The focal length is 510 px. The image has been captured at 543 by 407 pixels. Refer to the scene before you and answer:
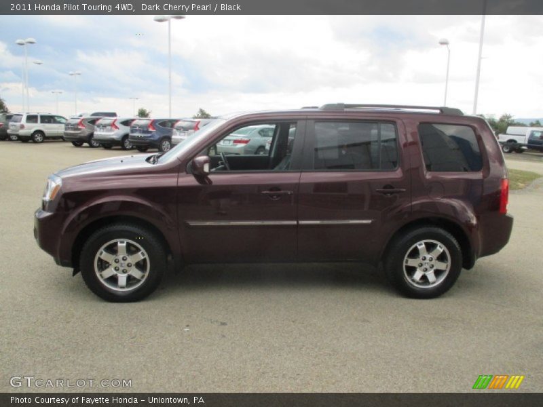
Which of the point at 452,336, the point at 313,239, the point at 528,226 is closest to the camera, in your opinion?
the point at 452,336

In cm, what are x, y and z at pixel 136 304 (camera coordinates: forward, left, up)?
(459, 122, -92)

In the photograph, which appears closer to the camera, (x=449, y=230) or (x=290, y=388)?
(x=290, y=388)

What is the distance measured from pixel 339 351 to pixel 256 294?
141 cm

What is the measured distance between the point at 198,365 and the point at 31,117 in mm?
31815

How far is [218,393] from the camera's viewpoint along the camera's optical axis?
312 cm

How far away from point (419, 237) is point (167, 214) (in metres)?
2.37

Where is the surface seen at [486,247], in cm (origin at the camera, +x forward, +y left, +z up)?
(498, -211, -44)

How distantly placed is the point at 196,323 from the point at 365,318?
1.44m

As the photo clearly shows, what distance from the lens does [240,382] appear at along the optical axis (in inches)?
127

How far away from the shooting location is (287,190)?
15.3ft

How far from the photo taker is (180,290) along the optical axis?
16.4 ft

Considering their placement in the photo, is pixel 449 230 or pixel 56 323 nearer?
pixel 56 323

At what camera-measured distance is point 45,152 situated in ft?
76.4

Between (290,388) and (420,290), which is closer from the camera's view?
(290,388)

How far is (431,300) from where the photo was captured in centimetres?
489

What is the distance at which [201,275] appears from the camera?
18.0 ft

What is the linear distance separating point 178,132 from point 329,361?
783 inches

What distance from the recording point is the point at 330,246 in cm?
480

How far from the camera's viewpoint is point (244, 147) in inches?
228

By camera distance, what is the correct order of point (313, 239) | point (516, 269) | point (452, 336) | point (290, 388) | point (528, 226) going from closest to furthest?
point (290, 388) → point (452, 336) → point (313, 239) → point (516, 269) → point (528, 226)

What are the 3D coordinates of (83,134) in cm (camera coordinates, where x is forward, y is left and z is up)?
(2709, 1001, 368)

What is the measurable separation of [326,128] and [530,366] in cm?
260
